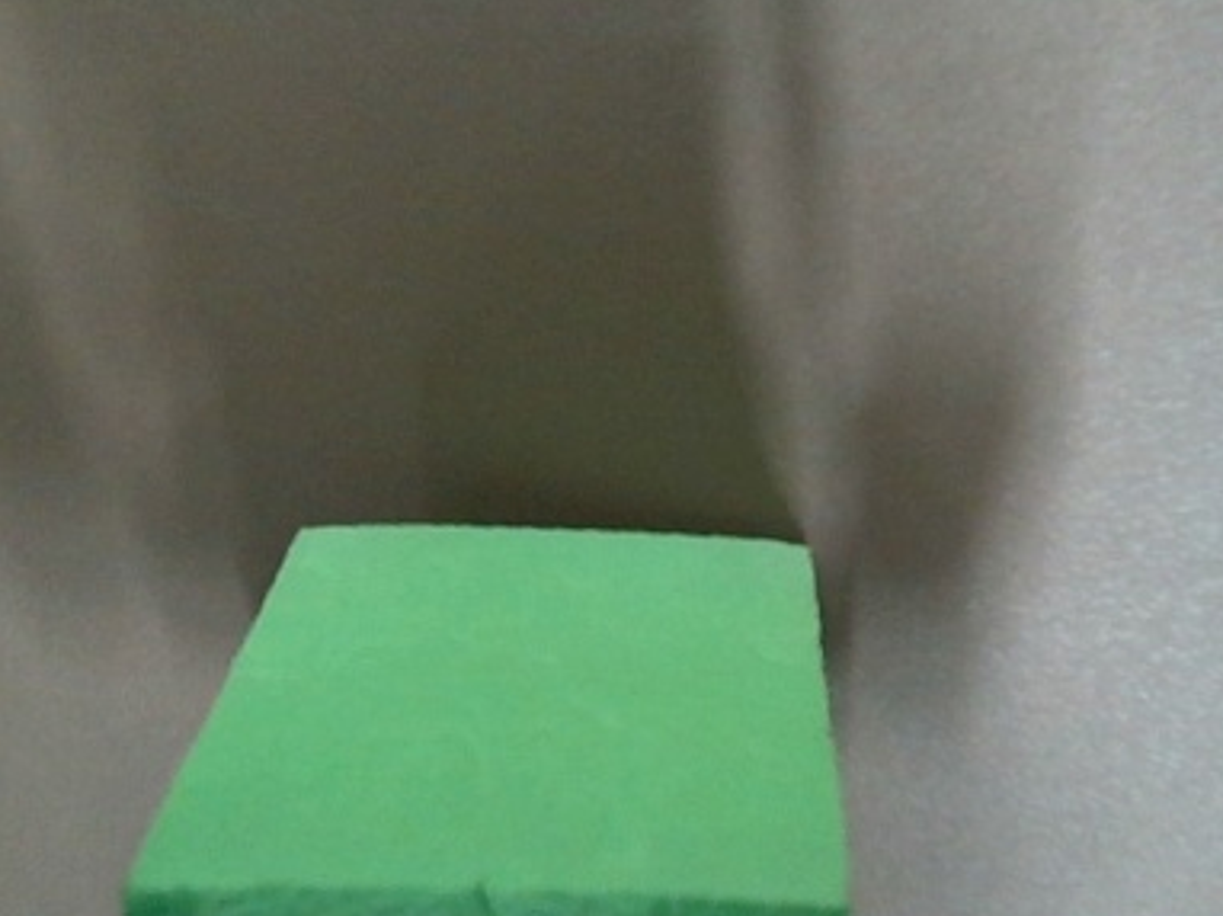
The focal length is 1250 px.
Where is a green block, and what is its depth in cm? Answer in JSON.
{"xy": [485, 901], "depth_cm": 9.8}
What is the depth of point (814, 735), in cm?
11.5
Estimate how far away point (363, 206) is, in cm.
14.3
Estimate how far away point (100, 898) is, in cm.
19.4
